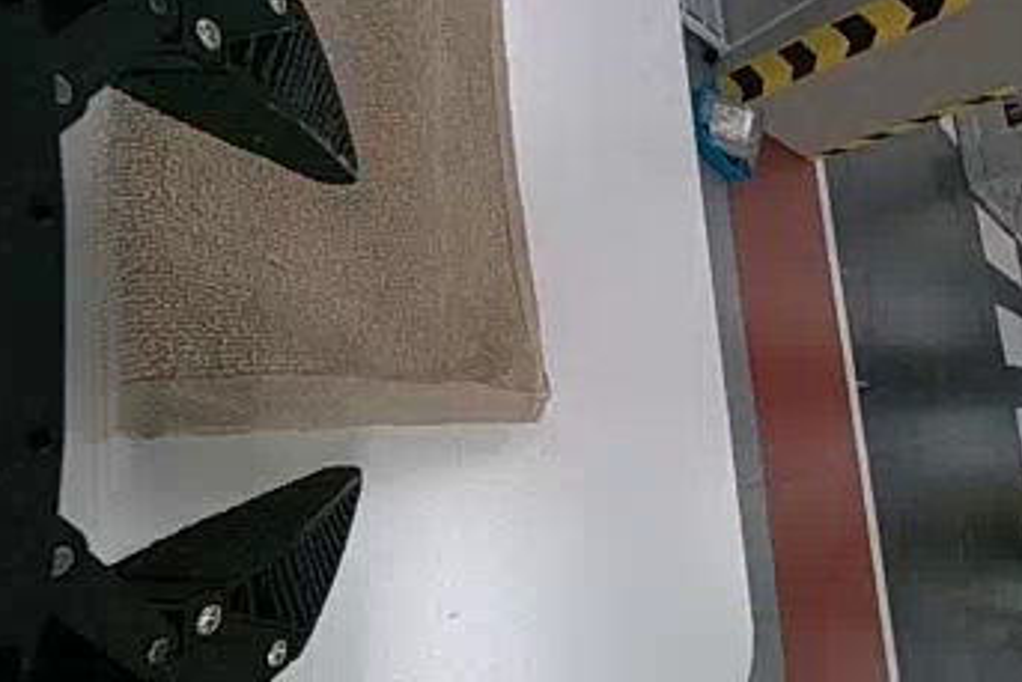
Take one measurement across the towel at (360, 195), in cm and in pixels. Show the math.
Actual size: about 15.9 cm
Edge pixels: (83, 208), (515, 188)
Apparent size = sqrt((515 - 83)^2 + (208 - 188)^2) = 432 px
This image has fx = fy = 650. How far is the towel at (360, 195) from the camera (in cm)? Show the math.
Distance = focal length * actual size / apparent size = 650 * 15.9 / 432 = 23.9 cm
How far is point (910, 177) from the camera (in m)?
4.316
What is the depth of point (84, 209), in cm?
18.3
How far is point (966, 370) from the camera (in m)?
4.554
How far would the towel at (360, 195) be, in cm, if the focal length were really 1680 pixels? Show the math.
Distance = focal length * actual size / apparent size = 1680 * 15.9 / 432 = 61.8 cm
